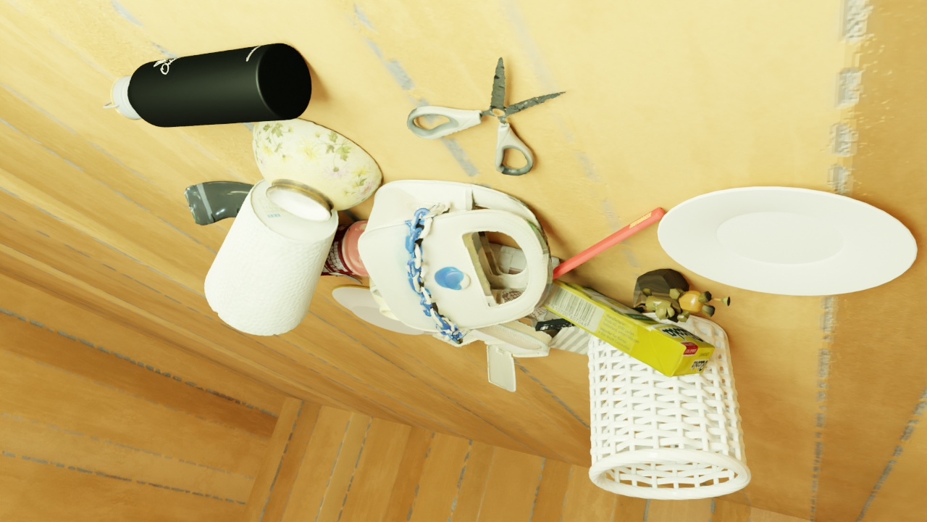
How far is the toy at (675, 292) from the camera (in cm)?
72.4
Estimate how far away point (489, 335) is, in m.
0.869
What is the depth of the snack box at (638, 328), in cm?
76.9
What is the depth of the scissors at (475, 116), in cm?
55.9
